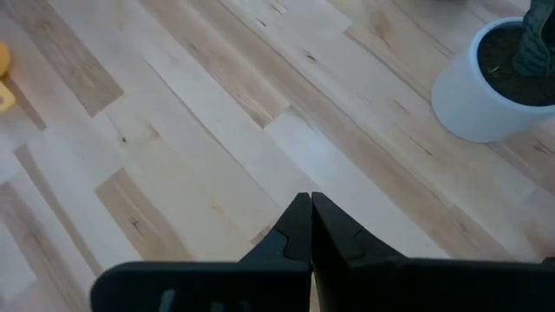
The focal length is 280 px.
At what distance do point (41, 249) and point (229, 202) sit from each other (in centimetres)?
19.4

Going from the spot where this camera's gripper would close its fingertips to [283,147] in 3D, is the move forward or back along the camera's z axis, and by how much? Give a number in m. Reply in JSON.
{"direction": "forward", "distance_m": 0.192}

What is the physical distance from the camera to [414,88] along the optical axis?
1.034 ft

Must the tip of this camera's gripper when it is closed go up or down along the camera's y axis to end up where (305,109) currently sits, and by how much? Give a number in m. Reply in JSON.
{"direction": "up", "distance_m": 0.072}

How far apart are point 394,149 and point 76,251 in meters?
0.339

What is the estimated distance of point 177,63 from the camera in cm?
33.5

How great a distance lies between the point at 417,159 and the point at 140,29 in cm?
36.1

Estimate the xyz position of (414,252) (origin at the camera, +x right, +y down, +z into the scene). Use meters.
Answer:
(0.126, 0.091, 0.268)

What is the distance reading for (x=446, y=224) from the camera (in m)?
0.274

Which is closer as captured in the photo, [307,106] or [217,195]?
[217,195]

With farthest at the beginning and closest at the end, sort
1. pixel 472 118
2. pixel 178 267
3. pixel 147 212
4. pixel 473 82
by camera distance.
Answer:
pixel 147 212
pixel 472 118
pixel 473 82
pixel 178 267

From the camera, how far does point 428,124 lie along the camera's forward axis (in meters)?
0.303

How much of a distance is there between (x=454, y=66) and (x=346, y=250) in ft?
0.921

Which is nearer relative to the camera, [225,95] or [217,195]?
[217,195]

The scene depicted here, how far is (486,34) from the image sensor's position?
9.80 inches

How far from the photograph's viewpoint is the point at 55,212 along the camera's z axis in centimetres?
28.9

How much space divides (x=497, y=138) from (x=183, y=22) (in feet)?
1.229

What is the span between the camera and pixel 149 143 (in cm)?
30.8

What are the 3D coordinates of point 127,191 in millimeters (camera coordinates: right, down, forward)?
(-161, 35, 294)

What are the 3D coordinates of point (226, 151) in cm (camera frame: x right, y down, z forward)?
(-5.9, -0.7, 30.2)

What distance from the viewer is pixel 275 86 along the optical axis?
32.2cm

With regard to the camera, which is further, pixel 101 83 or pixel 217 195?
pixel 101 83

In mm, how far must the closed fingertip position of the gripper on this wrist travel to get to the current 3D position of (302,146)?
195

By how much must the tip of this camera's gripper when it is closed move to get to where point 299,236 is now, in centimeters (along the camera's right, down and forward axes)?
(-0.6, 0.1, -3.8)

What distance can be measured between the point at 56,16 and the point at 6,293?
32.7 centimetres

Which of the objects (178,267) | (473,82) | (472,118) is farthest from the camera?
(472,118)

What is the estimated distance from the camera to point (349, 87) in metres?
0.319
